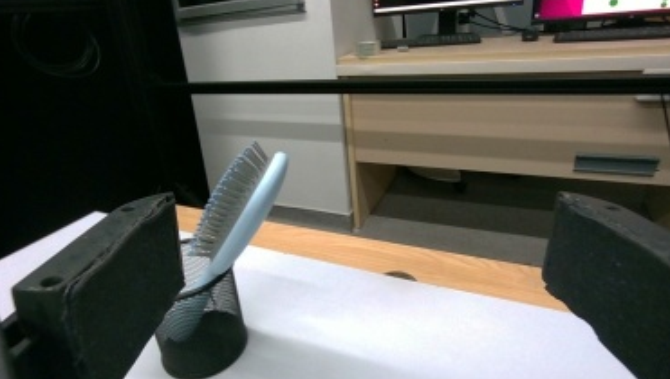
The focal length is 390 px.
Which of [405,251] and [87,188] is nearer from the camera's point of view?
[405,251]

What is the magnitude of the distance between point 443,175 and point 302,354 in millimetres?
1706

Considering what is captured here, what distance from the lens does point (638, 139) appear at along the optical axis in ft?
3.84

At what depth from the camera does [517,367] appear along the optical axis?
0.34 metres

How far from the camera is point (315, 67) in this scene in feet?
4.75

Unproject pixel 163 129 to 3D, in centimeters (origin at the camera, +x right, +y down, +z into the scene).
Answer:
(-69.4, -24.5, 156.7)

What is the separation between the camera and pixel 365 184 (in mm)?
1750

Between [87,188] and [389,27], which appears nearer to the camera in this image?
[87,188]

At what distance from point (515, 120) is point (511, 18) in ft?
2.48

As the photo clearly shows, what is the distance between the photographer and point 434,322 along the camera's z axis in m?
0.39

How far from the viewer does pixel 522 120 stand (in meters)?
1.28

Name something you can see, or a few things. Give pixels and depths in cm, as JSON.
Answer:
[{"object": "wooden desk", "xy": [524, 120], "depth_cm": 127.9}, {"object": "brush", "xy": [241, 204], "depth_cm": 28.2}]

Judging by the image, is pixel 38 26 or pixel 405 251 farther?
pixel 38 26

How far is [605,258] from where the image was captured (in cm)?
7.7

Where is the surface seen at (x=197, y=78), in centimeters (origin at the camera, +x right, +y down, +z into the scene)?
(-59.7, -48.3, 168.5)

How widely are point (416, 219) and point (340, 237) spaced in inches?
49.22

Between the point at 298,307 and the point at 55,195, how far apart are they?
1356 millimetres

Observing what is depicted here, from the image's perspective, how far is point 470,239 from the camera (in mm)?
1611
